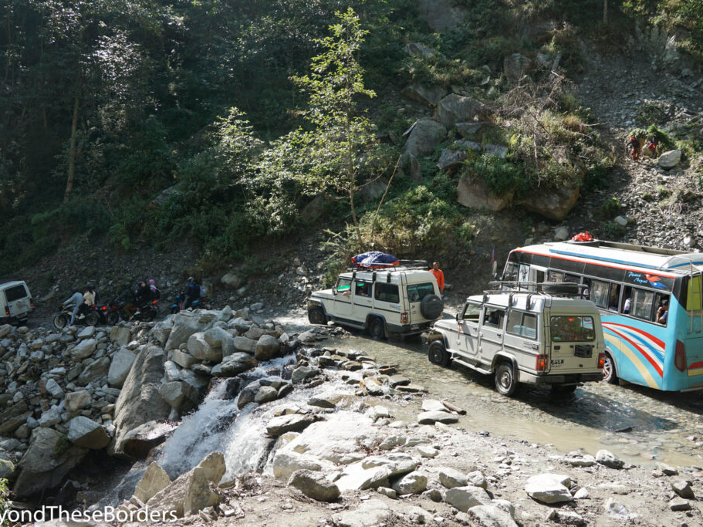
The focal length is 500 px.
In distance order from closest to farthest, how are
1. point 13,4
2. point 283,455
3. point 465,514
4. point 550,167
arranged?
point 465,514 < point 283,455 < point 550,167 < point 13,4

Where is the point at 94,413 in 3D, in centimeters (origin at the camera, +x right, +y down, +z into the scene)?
(-714, 416, 1394)

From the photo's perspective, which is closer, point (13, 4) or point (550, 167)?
point (550, 167)

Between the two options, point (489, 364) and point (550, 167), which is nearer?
point (489, 364)

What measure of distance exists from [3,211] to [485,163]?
2690 centimetres

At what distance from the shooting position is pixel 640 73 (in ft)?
80.1

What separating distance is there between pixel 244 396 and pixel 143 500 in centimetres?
356

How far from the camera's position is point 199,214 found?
78.3 feet

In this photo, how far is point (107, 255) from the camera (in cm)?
2429

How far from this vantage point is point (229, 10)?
106 ft

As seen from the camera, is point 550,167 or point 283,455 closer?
point 283,455

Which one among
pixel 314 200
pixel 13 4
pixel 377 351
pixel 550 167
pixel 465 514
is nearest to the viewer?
pixel 465 514

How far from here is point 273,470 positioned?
7.53 m

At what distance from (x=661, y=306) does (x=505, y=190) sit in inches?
382

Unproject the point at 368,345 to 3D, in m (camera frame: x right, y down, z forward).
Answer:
(0.48, 2.29, 14.15)

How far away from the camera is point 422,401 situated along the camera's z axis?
10.1 m

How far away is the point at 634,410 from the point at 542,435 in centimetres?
259

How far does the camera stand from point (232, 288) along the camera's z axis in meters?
21.2

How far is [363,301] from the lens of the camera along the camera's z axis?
583 inches

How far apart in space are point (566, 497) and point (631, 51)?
2616 cm

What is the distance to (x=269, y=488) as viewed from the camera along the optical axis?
670cm

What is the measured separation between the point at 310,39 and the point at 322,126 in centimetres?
1146

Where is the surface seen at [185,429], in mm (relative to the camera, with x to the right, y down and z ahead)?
(-3723, 3722, 11282)
